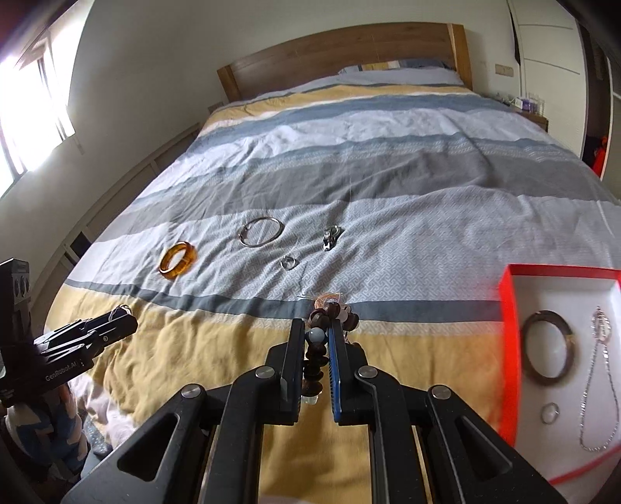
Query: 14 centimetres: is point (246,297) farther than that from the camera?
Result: yes
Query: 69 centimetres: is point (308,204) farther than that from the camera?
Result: no
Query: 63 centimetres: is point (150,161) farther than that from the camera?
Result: yes
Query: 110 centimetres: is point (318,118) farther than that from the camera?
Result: no
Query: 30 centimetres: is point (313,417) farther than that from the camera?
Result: no
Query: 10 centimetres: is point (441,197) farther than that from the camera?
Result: yes
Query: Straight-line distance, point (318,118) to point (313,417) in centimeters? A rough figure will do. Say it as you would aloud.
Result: ninety-two centimetres
